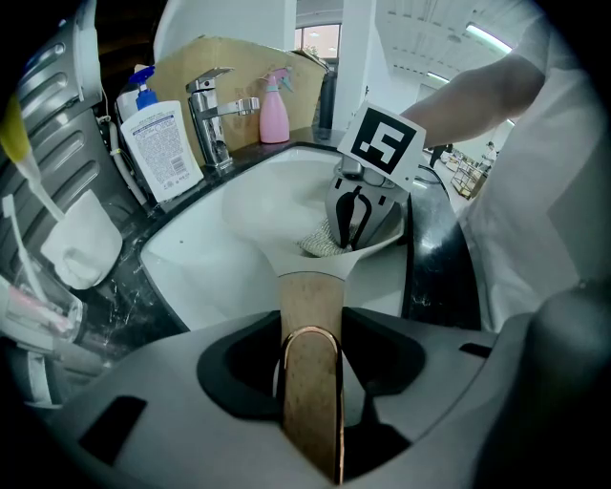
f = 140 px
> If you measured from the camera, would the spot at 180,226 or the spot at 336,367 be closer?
the spot at 336,367
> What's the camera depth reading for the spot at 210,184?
21.1 cm
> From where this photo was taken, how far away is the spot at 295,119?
45.2 cm
